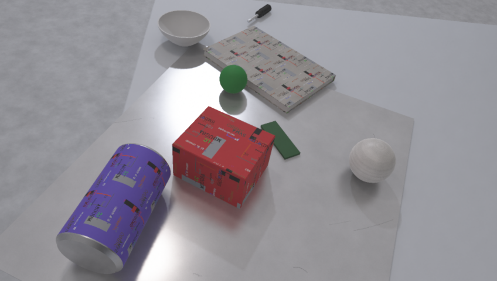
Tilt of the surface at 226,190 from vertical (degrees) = 0
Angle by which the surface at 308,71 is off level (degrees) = 0
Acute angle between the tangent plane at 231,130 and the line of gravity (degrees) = 90
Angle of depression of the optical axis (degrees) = 46
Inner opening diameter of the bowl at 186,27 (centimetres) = 8
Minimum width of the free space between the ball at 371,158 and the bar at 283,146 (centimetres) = 6
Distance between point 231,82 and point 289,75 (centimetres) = 11
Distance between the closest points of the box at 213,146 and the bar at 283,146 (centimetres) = 3
